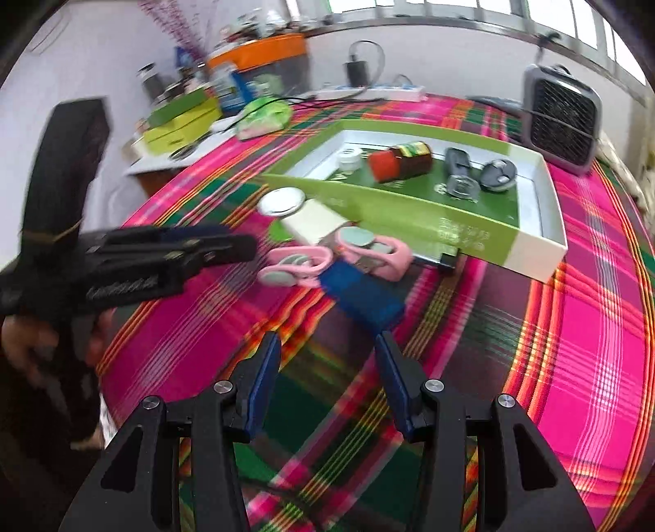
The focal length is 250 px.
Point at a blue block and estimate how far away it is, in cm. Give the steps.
Pixel: (360, 293)
Opposite edges: (348, 313), (374, 276)
Apparent size = √((374 - 348)² + (313 - 276)²) = 45 px
Physical size ≈ 2.6 cm
Depth = focal length × physical size / apparent size = 250 × 2.6 / 45 = 14.4 cm
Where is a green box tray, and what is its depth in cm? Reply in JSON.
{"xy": [528, 254], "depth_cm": 11.9}
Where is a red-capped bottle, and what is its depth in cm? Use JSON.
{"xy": [399, 162], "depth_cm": 19.9}
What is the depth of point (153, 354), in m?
0.156
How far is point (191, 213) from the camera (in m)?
0.273
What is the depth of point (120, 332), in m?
0.178
